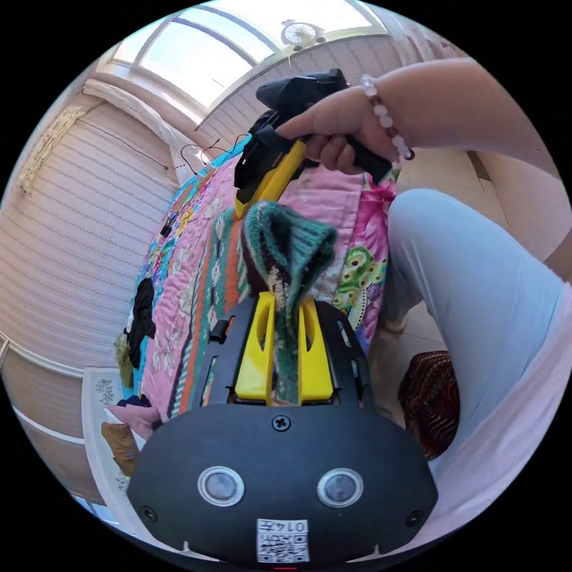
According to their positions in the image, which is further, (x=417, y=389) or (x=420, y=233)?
(x=417, y=389)

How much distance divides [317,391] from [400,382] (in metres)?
0.923

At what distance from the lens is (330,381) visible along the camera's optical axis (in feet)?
0.217

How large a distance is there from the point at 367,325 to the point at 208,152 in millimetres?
2583

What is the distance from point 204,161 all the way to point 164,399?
2.469 m

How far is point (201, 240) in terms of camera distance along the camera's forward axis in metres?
0.664

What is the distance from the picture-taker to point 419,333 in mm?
681

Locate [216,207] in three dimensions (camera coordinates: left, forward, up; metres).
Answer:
(0.344, 0.699, 0.402)

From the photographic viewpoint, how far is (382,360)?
757 millimetres

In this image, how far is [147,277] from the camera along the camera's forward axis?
3.864 ft

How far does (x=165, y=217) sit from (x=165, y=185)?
57.8cm

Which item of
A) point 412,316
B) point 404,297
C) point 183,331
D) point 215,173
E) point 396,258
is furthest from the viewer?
point 215,173

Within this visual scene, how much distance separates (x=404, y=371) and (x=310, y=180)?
92.3cm

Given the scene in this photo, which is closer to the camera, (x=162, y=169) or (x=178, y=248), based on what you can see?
(x=178, y=248)

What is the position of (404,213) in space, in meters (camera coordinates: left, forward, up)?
(-0.230, 0.265, 0.158)

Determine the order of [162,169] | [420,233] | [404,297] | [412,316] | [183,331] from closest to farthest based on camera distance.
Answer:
[420,233]
[404,297]
[183,331]
[412,316]
[162,169]

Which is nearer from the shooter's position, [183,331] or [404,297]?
[404,297]

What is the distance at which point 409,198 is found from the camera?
0.259m

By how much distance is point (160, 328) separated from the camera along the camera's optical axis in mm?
685

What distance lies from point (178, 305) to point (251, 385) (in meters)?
0.726

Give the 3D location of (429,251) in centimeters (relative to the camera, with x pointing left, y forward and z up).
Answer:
(-23.9, 22.0, 7.0)

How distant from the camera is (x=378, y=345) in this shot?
0.790 m

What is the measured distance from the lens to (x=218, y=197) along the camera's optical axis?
28.85 inches
